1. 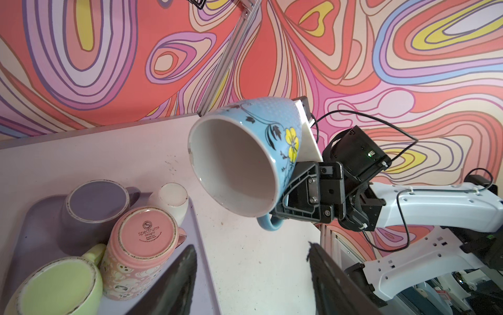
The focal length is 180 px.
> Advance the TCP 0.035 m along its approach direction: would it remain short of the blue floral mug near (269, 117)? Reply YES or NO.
YES
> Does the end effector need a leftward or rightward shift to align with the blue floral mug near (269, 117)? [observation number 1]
right
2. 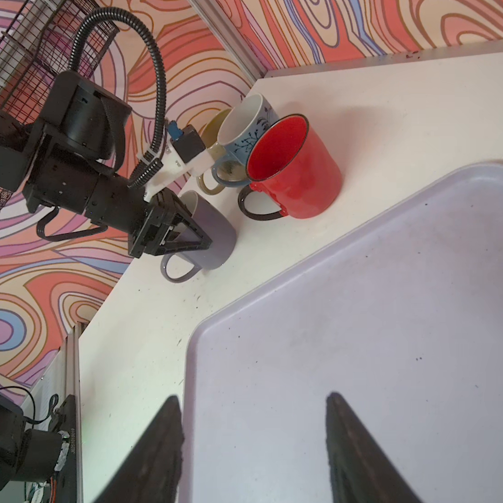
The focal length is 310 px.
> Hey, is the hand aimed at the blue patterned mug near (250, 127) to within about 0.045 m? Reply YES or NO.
YES
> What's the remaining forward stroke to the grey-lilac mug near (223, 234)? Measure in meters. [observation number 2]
0.338 m
